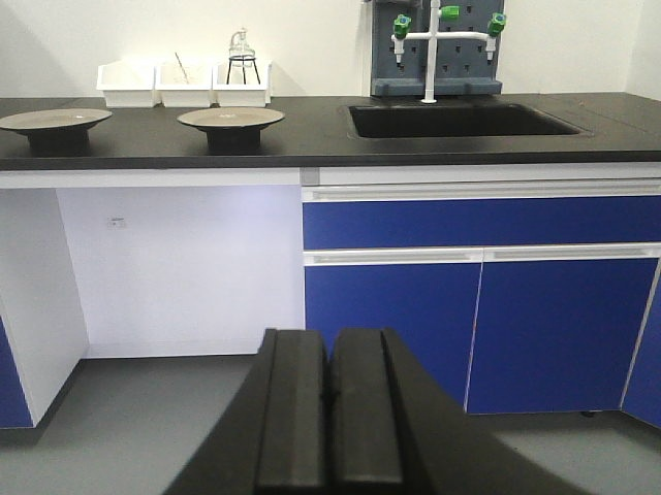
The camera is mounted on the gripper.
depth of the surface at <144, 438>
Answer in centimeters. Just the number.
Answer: 132.6
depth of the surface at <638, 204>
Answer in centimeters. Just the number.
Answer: 107.6
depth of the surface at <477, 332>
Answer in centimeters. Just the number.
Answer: 118.2
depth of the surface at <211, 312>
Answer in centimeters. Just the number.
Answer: 156.1
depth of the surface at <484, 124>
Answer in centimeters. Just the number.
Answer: 151.6
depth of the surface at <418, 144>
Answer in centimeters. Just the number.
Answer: 106.5
